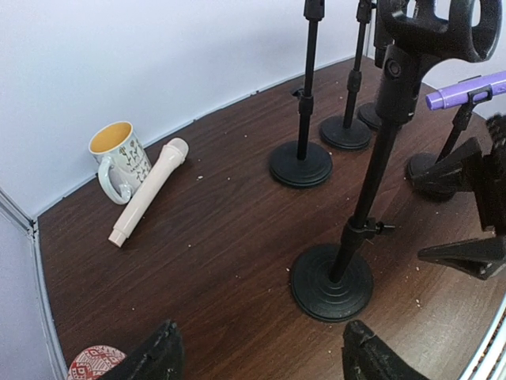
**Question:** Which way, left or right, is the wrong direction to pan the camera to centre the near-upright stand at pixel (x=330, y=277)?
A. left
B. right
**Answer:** A. left

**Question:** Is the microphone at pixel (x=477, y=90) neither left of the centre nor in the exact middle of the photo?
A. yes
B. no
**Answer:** A. yes

